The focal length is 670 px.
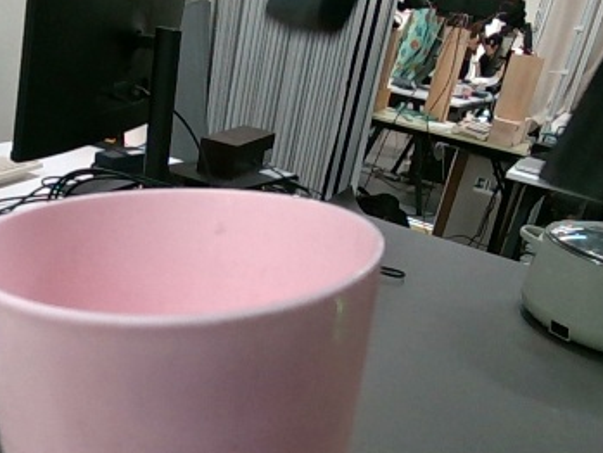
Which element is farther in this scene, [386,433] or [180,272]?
[386,433]

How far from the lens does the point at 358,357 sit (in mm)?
105

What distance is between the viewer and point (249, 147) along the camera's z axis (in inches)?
53.70

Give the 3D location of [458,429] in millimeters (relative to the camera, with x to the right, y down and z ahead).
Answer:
(168, 219, 723)

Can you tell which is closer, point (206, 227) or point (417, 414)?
point (206, 227)

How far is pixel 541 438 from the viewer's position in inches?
29.31

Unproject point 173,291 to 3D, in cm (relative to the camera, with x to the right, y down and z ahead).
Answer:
(-2.8, 1.4, 14.6)

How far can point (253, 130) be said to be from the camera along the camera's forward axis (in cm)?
147.1

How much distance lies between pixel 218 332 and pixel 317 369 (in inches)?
0.71

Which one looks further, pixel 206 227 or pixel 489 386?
pixel 489 386

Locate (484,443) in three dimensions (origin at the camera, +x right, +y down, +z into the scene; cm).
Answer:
(19.1, 22.9, 70.8)

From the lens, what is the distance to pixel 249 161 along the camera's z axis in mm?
1379

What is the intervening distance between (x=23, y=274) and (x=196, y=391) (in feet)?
0.169

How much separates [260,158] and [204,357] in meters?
1.373

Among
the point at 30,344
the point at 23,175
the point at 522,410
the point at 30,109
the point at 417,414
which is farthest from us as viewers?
the point at 23,175

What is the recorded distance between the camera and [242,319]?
0.084 meters

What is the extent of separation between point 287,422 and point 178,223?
64 millimetres

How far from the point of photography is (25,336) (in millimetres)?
86

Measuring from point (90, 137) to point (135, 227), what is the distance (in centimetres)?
92.4

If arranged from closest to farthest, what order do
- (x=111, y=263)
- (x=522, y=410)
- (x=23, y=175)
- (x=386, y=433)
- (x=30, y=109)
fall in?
(x=111, y=263) → (x=386, y=433) → (x=522, y=410) → (x=30, y=109) → (x=23, y=175)

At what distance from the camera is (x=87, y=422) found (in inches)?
3.50

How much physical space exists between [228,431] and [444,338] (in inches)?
34.68

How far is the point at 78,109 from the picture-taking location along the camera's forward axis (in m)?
0.956
